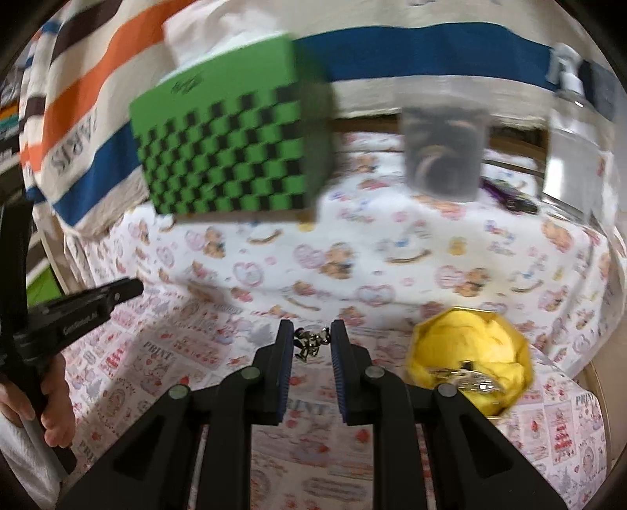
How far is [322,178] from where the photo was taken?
211 mm

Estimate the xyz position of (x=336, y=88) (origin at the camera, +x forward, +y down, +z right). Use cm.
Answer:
(21.5, -19.7, 2.7)

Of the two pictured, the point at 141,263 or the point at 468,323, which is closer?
the point at 468,323

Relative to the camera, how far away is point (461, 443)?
1.63 inches

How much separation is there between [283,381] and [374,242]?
0.476 feet

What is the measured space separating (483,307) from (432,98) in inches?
7.84

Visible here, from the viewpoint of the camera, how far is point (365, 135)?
0.805ft

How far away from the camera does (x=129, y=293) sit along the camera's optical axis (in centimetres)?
17.3

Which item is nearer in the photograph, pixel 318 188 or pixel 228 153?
pixel 228 153

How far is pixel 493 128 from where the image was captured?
0.795 feet

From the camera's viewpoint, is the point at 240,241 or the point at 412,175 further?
the point at 240,241

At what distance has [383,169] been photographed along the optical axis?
0.835 ft

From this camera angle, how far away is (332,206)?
189mm

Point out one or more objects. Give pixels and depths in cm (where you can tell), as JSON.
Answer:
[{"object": "pump bottle", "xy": [568, 77]}, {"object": "yellow jewelry box", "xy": [473, 359], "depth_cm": 17.5}, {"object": "clear container", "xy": [444, 152]}]

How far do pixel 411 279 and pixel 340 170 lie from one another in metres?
0.146

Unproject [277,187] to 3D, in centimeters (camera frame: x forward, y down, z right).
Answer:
(16.8, -5.6, -2.5)

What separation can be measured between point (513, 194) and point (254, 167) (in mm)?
236

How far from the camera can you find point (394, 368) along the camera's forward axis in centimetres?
20.5
